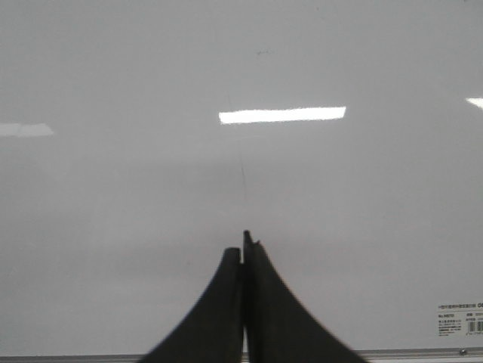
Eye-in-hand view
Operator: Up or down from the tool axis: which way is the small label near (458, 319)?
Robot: down
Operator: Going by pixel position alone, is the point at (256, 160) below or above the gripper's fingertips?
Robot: above
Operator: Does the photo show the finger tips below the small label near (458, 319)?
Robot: no
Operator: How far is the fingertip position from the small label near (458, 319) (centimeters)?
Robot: 26.6 cm
